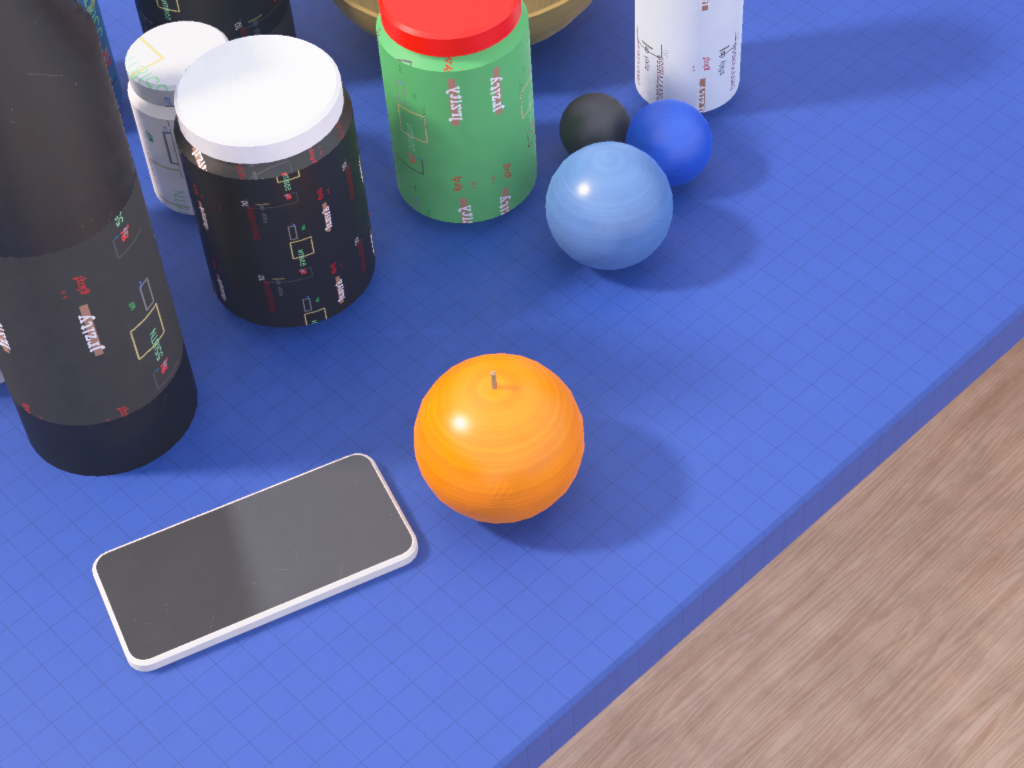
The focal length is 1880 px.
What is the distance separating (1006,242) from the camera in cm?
99.8

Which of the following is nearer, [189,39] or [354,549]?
[354,549]

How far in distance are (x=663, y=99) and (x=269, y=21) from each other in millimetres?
230

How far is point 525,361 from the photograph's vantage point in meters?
0.87

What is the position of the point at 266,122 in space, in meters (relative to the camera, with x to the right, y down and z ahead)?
(-0.117, -0.124, 0.892)

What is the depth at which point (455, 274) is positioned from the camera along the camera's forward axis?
100.4cm

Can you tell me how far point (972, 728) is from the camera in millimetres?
1812

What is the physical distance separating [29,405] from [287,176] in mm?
165

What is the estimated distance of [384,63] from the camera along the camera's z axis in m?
0.96

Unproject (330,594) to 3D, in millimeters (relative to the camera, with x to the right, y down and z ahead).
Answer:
(-84, 98, 872)

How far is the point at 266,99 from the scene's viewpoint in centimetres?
90.3

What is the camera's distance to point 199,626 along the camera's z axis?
2.814 ft

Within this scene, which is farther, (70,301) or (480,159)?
(480,159)

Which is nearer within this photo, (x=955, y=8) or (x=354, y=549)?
(x=354, y=549)

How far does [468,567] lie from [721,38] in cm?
34.2

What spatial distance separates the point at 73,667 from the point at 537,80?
0.45 metres

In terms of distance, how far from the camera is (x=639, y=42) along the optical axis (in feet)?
3.45
